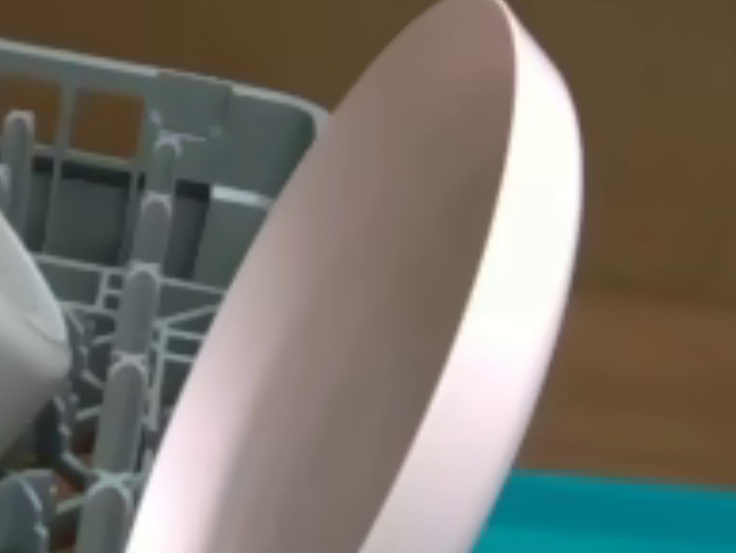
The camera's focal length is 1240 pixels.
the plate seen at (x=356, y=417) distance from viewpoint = 28.2 centimeters
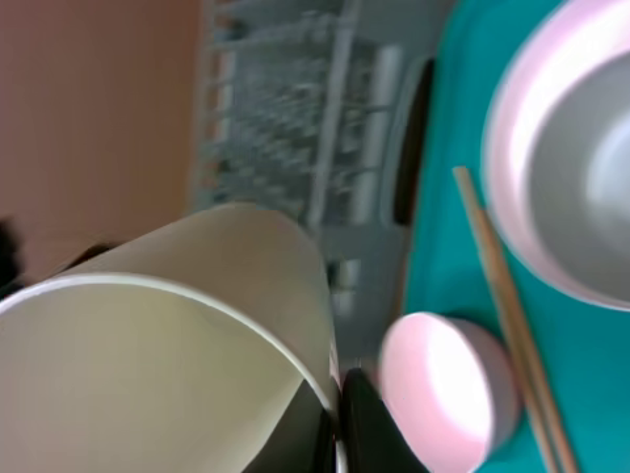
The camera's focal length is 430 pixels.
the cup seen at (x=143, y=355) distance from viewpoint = 11.6 centimeters
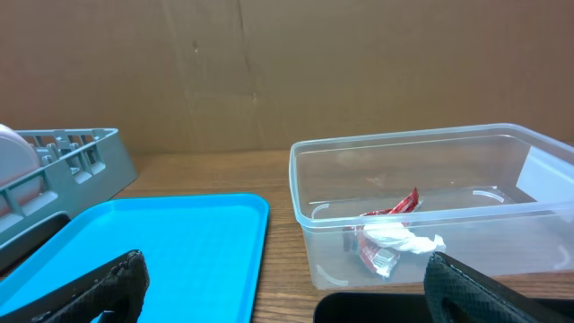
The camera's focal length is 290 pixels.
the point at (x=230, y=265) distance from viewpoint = 35.2 centimeters
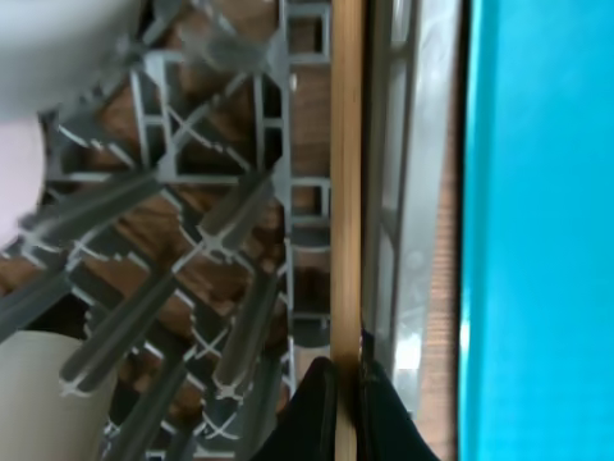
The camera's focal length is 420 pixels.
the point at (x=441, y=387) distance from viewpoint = 24.8 centimeters
